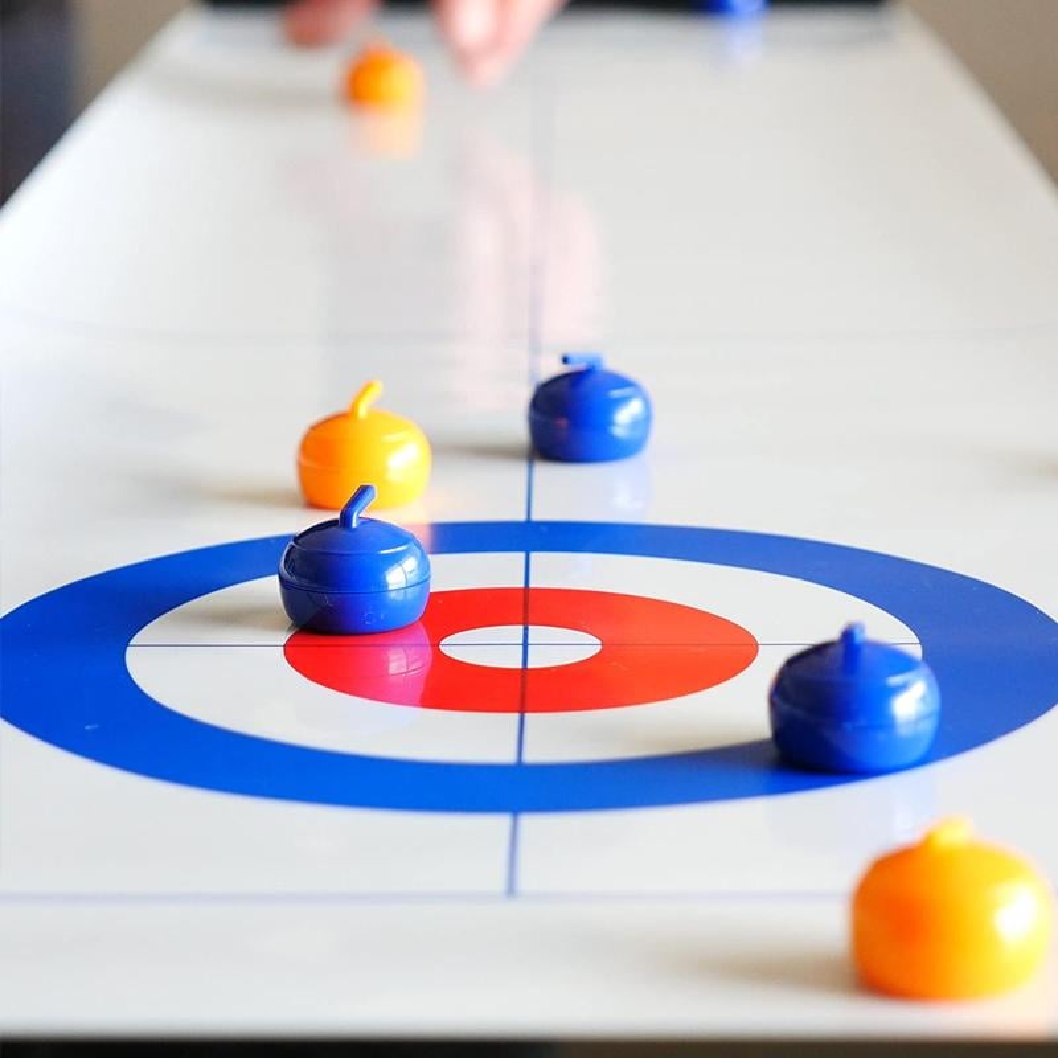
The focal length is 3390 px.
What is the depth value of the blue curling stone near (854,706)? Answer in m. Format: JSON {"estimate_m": 0.98}
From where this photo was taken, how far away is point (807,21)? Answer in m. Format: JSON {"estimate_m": 2.50}
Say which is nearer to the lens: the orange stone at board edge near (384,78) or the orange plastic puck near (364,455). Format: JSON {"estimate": "orange plastic puck"}
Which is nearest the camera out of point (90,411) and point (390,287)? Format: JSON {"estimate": "point (90,411)"}
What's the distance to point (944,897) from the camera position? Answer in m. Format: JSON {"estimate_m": 0.87}
